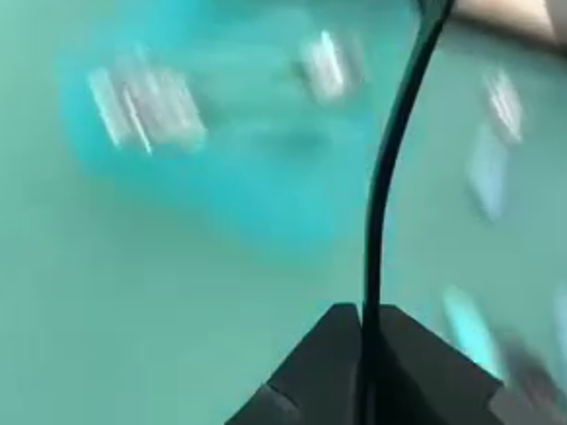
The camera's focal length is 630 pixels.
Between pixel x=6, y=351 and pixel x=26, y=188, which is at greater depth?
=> Pixel x=26, y=188
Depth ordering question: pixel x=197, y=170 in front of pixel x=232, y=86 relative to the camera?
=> Yes
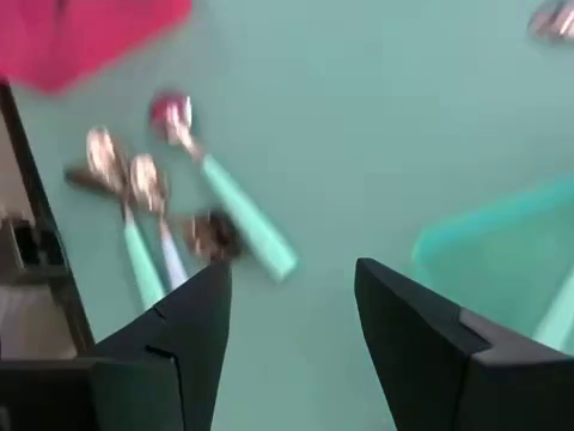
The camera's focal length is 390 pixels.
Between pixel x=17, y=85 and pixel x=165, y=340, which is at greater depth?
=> Pixel x=17, y=85
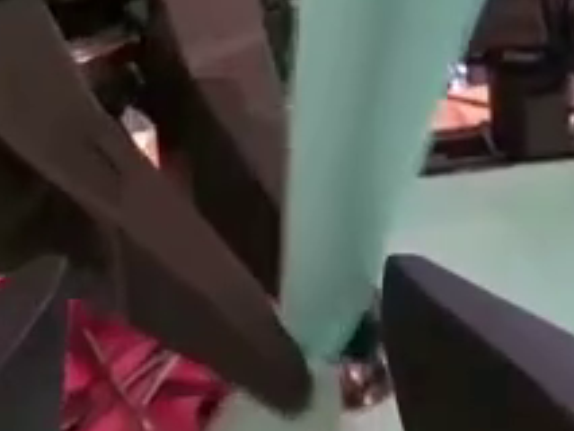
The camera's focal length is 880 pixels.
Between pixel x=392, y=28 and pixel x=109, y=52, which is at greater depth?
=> Pixel x=109, y=52
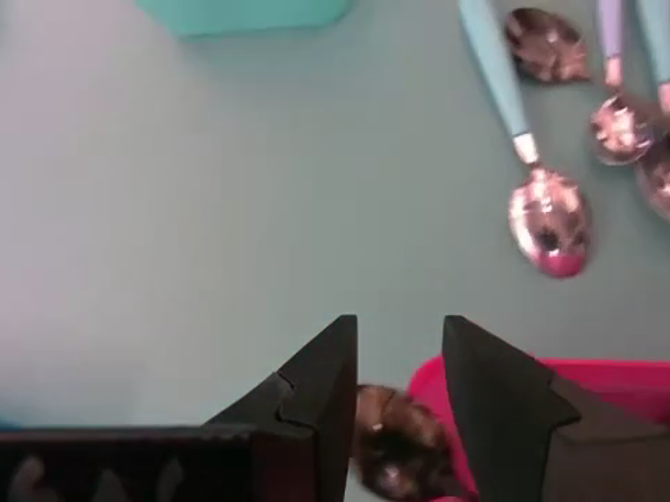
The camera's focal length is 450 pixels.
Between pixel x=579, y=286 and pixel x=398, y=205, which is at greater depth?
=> Pixel x=398, y=205
